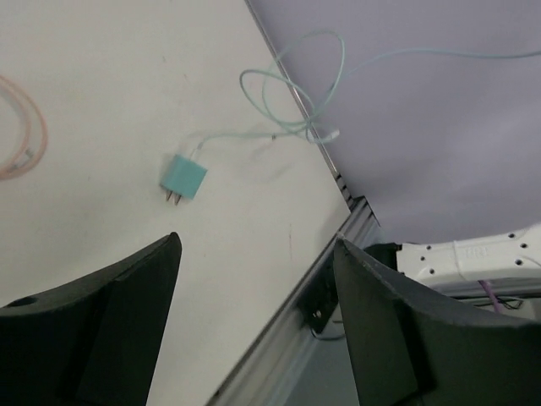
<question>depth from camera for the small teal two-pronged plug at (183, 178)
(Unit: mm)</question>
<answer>It's roughly 421 mm from the lens.</answer>
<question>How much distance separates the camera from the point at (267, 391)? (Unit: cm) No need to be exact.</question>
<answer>I'd estimate 44 cm.</answer>
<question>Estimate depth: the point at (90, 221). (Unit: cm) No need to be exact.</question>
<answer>Depth: 34 cm.</answer>
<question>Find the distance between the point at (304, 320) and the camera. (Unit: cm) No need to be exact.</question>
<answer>Around 54 cm.</answer>
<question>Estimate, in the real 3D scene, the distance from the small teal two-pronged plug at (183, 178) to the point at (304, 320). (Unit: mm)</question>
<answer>Around 302 mm.</answer>
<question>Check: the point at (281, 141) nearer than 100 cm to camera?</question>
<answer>Yes.</answer>
